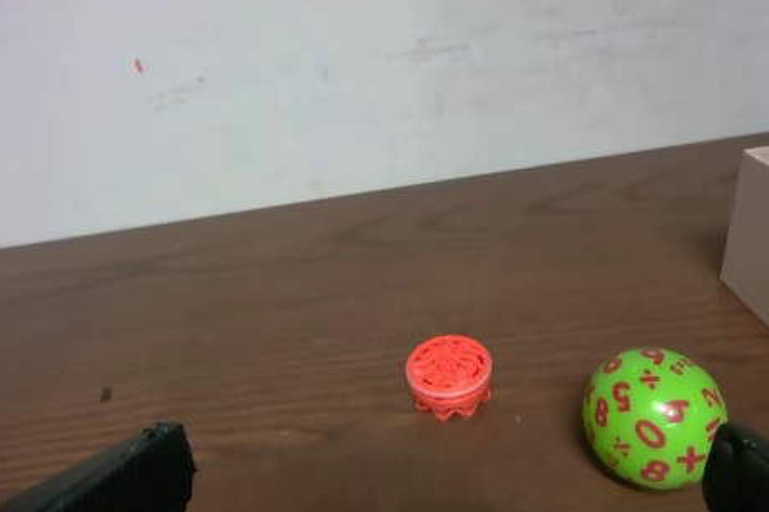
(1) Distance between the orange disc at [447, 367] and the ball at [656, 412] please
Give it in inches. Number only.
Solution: 4.9
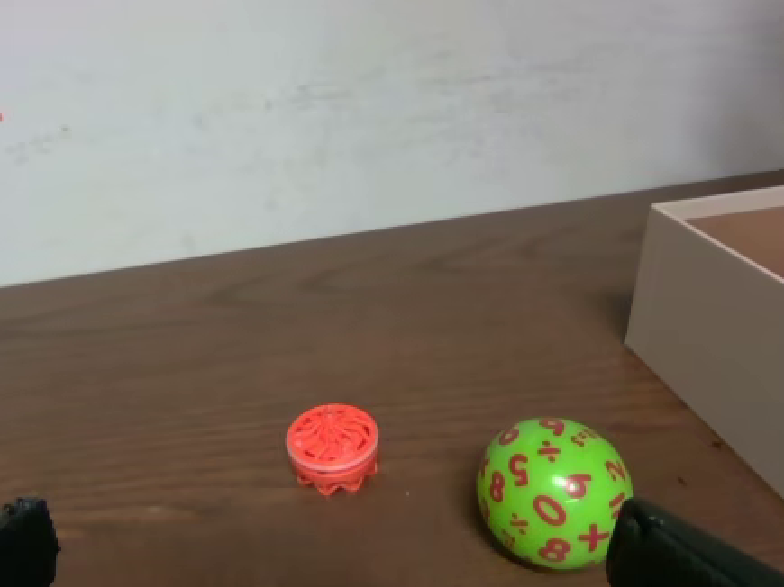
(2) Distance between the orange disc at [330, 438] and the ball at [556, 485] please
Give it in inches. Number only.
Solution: 4.9
